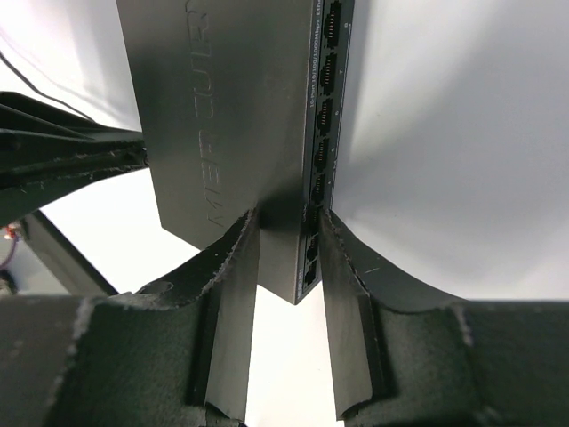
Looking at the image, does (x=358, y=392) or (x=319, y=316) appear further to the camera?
(x=319, y=316)

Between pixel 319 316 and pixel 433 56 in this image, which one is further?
pixel 319 316

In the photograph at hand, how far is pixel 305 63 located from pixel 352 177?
46 mm

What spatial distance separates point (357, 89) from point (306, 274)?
0.07 metres

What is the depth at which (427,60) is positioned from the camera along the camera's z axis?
0.335 ft

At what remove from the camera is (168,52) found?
137mm

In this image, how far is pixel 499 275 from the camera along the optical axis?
0.11m

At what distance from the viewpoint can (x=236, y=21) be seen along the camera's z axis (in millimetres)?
111

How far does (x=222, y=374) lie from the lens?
0.263ft

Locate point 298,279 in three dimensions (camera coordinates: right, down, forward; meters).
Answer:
(0.004, 0.026, 0.143)

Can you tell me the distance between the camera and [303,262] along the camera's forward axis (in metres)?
0.14

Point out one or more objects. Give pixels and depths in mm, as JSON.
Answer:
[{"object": "switch", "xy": [231, 116], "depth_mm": 130}]

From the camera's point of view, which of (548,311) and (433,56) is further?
(433,56)

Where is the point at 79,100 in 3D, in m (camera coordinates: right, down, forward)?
(-0.150, -0.083, 0.247)

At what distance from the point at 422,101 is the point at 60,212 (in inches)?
14.53

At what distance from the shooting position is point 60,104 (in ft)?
0.89

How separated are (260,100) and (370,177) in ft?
0.15

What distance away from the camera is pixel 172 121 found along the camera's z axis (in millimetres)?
152
